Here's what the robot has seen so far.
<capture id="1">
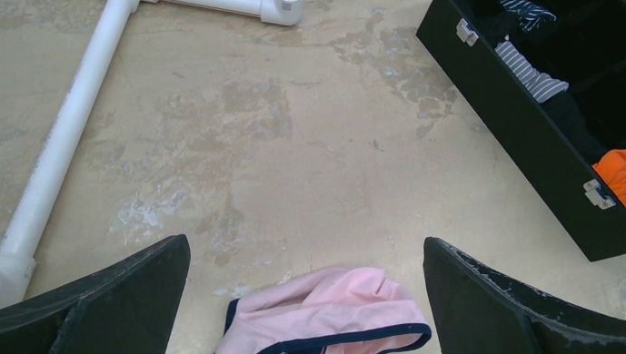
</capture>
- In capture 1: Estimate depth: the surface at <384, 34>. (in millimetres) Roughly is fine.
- 520 mm
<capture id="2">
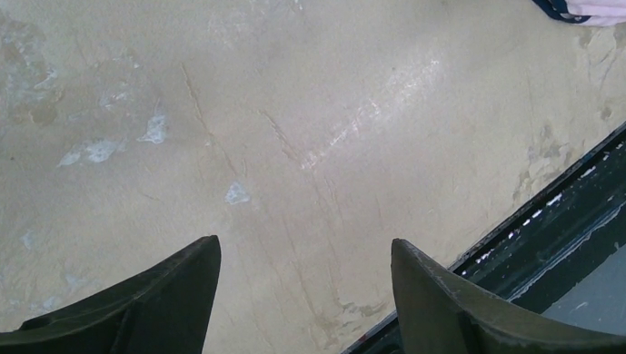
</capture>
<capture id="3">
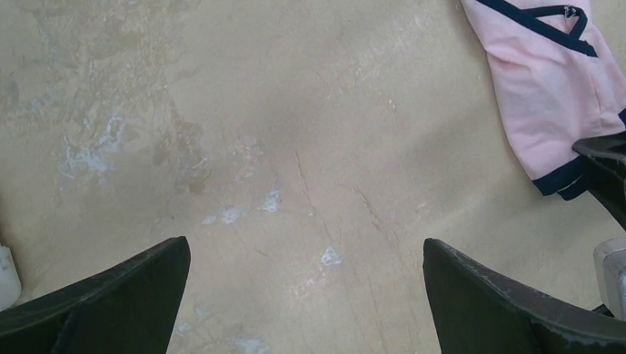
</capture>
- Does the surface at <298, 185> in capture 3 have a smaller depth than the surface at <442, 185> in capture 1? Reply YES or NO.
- YES
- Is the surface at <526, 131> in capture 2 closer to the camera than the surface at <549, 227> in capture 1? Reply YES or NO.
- YES
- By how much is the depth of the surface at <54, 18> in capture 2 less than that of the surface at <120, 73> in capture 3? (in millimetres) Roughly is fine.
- 80 mm
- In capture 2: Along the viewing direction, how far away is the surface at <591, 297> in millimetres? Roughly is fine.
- 422 mm
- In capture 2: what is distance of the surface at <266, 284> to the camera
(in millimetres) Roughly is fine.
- 312 mm
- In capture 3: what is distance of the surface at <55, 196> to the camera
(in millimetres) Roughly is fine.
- 323 mm
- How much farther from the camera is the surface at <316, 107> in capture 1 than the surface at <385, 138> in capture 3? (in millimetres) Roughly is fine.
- 142 mm
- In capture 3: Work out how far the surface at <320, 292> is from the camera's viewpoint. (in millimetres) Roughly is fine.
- 341 mm
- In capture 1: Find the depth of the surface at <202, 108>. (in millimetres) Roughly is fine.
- 440 mm
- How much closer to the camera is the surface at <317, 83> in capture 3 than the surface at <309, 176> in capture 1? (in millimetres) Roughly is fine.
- 115 mm
